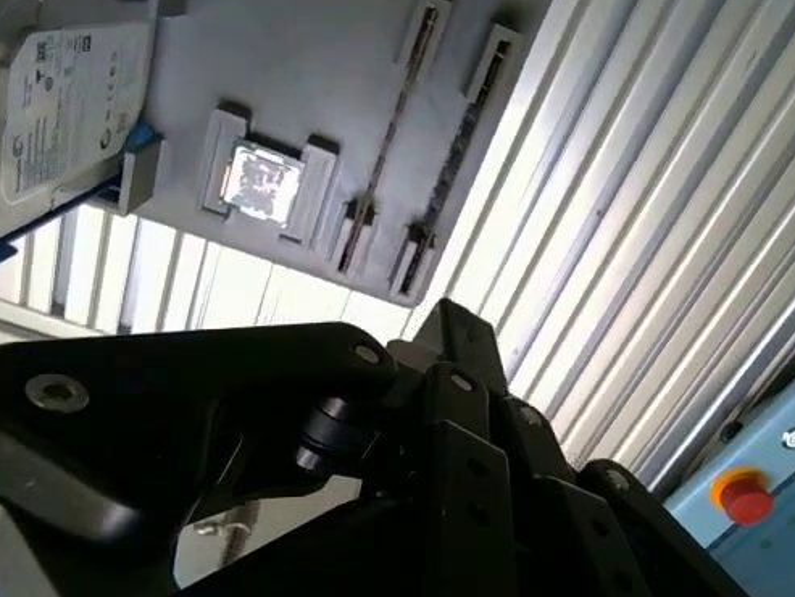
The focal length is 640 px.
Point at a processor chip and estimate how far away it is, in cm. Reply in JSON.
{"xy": [262, 178], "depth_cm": 32.9}
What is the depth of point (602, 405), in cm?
42.9
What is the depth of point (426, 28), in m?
0.29
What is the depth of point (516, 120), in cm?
33.3
